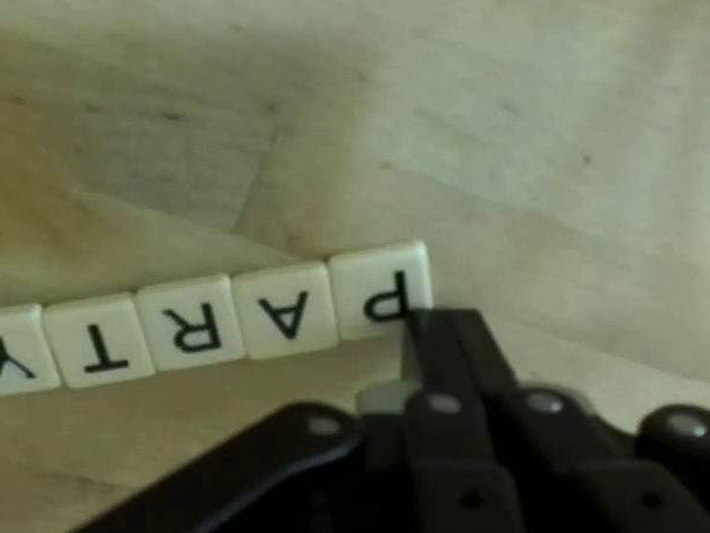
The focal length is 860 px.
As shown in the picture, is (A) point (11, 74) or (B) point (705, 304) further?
(B) point (705, 304)

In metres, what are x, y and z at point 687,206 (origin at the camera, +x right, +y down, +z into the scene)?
(0.062, -0.011, 0.169)

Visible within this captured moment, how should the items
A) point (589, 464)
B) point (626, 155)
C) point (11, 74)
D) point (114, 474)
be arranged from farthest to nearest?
1. point (114, 474)
2. point (626, 155)
3. point (11, 74)
4. point (589, 464)

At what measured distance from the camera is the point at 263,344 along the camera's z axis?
17.2 centimetres

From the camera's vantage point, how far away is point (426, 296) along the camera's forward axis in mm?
170

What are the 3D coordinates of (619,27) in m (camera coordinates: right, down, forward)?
(0.044, -0.040, 0.149)

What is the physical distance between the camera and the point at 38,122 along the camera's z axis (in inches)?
5.71

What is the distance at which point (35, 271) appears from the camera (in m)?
0.16

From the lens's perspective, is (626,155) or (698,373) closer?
(626,155)

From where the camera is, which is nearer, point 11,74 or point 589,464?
point 589,464

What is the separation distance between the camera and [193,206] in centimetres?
15.7

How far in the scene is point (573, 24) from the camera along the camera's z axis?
14.8 cm

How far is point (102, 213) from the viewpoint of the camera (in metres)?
0.16

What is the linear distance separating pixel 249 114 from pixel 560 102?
0.179 ft

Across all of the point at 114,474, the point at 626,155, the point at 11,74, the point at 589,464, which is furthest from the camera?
the point at 114,474

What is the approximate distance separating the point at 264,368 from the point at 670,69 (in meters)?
0.09

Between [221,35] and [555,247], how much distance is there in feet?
0.25

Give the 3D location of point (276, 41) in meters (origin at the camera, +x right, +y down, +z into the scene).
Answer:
(-0.013, -0.037, 0.143)

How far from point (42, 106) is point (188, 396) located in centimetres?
6.8

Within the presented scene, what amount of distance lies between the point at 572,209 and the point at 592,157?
11mm

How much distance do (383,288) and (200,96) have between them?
2.00 inches

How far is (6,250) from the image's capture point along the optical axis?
15.7 centimetres

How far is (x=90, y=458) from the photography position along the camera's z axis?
0.18 m
